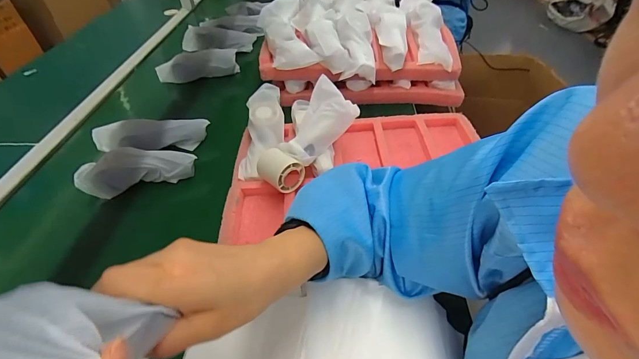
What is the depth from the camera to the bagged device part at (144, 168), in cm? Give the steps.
Edge pixels: (74, 184), (194, 155)
Physical size parallel to the image plane ≈ 21.8 cm
Apparent size = √((194 - 74)² + (184 - 155)²) = 123 px
Focal length ≈ 330 px
Distance from the camera = focal length · physical size / apparent size = 330 · 21.8 / 123 = 58.5 cm
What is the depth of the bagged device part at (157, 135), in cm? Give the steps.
Edge pixels: (91, 135), (206, 134)
Physical size parallel to the image plane ≈ 22.2 cm
Apparent size = √((206 - 91)² + (135 - 134)²) = 115 px
Distance from the camera = focal length · physical size / apparent size = 330 · 22.2 / 115 = 63.7 cm
